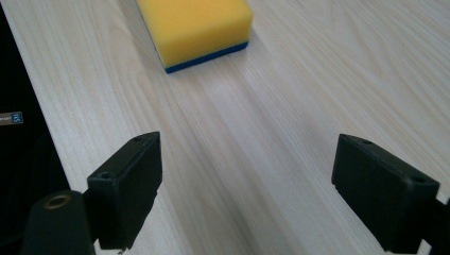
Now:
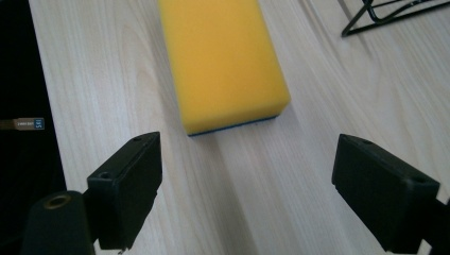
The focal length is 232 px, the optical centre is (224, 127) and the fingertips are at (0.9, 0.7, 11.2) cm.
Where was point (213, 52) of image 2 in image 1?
out of view
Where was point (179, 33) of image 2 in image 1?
out of view
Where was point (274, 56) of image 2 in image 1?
out of view
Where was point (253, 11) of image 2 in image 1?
out of view
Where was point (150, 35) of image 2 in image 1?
out of view
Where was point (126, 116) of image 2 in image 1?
[104, 65]
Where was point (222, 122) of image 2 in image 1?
[195, 49]
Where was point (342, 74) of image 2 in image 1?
[298, 7]
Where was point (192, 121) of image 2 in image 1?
[165, 42]
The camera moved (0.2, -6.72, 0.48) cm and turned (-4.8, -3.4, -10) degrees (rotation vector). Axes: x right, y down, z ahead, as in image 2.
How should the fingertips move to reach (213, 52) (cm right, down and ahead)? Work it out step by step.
Match in image 1: out of view, so can't triangulate
Depth ≈ 14.6 cm
Right of the camera = (x − centre x) × depth / focal length = (213 − 224) × 14.6 / 232 = -0.7 cm
Down from the camera = (y − centre y) × depth / focal length = (52 − 127) × 14.6 / 232 = -4.7 cm
Offset = (right, down, depth) − fingertips = (-0.7, -4.7, 14.6) − (0.9, 0.7, 11.2) = (-1.6, -5.4, 3.4) cm
Is that point where the fingertips would close? no
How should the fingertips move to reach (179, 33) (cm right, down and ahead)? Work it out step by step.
Match in image 1: out of view, so can't triangulate
Depth ≈ 14.8 cm
Right of the camera = (x − centre x) × depth / focal length = (179 − 224) × 14.8 / 232 = -2.9 cm
Down from the camera = (y − centre y) × depth / focal length = (33 − 127) × 14.8 / 232 = -6.0 cm
Offset = (right, down, depth) − fingertips = (-2.9, -6.0, 14.8) − (0.9, 0.7, 11.2) = (-3.8, -6.7, 3.6) cm
Is that point where the fingertips would close? no
